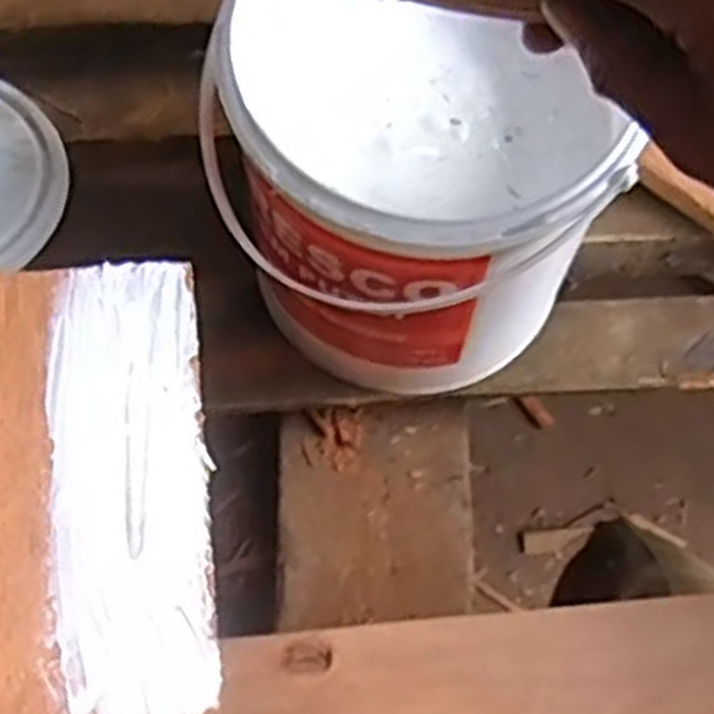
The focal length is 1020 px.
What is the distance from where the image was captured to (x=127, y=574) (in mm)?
292

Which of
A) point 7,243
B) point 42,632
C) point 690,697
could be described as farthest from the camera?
point 7,243

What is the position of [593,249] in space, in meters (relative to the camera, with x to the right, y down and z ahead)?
(0.139, -0.063, 0.613)

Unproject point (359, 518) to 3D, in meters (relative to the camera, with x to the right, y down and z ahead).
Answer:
(0.001, 0.092, 0.578)

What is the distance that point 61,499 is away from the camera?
11.90 inches

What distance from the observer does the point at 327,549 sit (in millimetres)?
571

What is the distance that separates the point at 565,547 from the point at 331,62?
3.156 feet

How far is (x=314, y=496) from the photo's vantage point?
0.583 m

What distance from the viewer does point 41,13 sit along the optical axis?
57.2cm

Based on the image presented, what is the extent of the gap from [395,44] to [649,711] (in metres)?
0.317

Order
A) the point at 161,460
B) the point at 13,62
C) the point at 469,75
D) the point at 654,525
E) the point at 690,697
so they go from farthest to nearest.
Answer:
the point at 654,525, the point at 13,62, the point at 469,75, the point at 690,697, the point at 161,460

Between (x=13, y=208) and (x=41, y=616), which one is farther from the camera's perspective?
(x=13, y=208)

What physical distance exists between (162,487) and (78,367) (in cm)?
5.0

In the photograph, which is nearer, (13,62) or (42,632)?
(42,632)

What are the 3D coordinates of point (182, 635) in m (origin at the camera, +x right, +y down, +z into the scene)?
(-0.049, 0.078, 0.284)

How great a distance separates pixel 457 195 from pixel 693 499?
100.8 centimetres

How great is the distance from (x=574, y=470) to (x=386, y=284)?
96.9 cm

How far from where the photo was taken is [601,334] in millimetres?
585

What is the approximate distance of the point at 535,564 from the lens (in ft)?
4.305

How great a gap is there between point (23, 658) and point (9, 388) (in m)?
0.087

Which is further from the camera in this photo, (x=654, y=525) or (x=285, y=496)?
(x=654, y=525)

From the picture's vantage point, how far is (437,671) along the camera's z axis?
0.428m

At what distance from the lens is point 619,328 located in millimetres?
587
